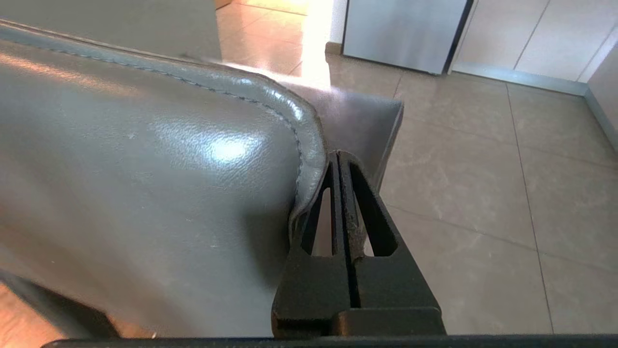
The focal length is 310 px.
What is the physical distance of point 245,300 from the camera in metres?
0.117

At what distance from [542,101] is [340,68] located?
3.835 ft

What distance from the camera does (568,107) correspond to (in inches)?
67.06

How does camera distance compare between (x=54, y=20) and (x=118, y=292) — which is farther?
(x=54, y=20)

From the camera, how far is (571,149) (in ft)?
4.647

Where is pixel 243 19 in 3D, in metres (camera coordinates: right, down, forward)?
(-0.522, -1.173, 2.328)

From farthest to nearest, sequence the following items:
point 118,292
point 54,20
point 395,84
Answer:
point 395,84 > point 54,20 > point 118,292

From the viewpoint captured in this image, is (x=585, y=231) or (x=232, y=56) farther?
(x=232, y=56)

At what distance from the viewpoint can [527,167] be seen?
1.299 metres

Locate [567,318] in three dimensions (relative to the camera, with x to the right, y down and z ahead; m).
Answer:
(0.699, 0.397, 0.839)

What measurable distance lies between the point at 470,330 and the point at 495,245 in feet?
1.098

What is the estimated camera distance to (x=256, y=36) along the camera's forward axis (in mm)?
2117

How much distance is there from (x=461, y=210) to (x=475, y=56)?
46.76 inches

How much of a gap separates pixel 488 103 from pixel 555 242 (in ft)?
3.004

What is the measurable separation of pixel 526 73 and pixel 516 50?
15.2cm

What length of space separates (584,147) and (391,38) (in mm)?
1126

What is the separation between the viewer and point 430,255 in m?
0.959

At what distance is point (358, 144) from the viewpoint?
1.278 ft

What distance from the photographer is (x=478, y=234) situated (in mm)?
1027

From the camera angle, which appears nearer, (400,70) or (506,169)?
(506,169)

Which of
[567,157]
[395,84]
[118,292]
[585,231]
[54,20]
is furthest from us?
[395,84]

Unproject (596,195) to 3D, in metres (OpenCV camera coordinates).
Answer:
(1.121, 0.082, 1.208)

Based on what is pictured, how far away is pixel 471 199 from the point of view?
1145 millimetres
